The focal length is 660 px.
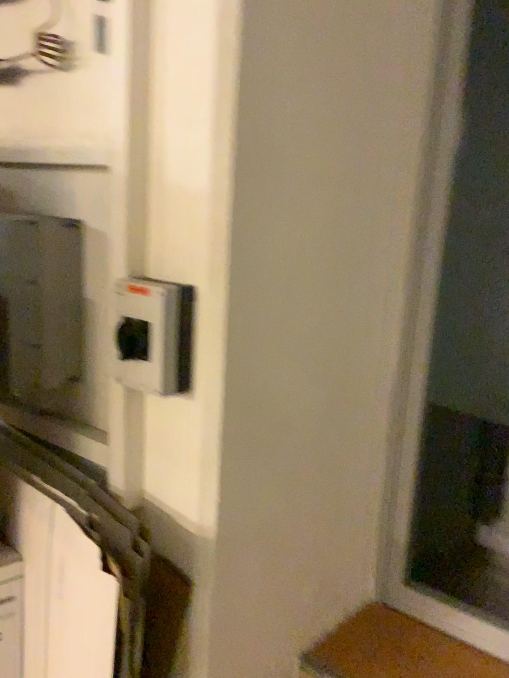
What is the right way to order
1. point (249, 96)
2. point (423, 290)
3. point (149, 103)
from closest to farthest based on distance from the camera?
point (249, 96)
point (149, 103)
point (423, 290)

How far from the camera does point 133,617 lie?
4.39 feet

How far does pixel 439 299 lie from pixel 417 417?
1007mm

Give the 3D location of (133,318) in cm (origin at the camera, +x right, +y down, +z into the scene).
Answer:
(-29, -5, 158)

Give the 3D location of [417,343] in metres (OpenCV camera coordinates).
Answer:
(0.49, 0.01, 1.98)

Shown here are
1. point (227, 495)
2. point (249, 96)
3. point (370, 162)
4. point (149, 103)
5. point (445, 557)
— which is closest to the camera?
point (249, 96)

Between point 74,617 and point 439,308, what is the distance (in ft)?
6.71

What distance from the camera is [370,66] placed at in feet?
5.20

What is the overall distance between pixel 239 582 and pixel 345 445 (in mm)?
481

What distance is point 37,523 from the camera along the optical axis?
5.06ft

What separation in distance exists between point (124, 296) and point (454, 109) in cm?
108

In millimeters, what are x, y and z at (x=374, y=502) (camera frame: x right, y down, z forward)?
(370, 506, 2056)

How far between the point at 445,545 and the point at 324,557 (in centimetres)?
78

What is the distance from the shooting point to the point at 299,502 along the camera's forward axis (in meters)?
1.73

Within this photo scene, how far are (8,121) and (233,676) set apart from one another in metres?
1.62

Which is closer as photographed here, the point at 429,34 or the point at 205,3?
the point at 205,3

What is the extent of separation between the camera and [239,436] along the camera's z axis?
1.49 m

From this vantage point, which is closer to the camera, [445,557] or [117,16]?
[117,16]

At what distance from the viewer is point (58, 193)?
68.3 inches

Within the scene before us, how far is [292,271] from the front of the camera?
60.0 inches

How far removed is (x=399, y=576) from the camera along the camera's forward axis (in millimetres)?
2182

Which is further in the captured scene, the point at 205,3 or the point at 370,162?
the point at 370,162

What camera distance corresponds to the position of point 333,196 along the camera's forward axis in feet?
5.19
